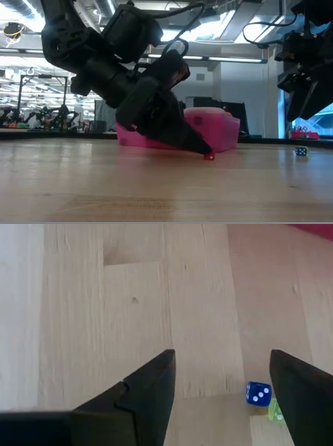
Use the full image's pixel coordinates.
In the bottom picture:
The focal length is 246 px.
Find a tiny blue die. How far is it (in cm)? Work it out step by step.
Position in the image: (259, 393)
Edge pixels: (246, 392), (271, 396)
Apparent size = sqrt((271 - 246)^2 + (396 - 392)^2) = 25 px
Actual size: about 1.5 cm
Depth = focal length * actual size / apparent size = 246 * 1.5 / 25 = 14.8 cm
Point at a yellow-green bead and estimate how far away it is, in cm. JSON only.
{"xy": [272, 409], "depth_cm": 15.5}
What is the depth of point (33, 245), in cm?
18.7
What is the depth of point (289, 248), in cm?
18.3
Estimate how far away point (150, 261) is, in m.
0.183
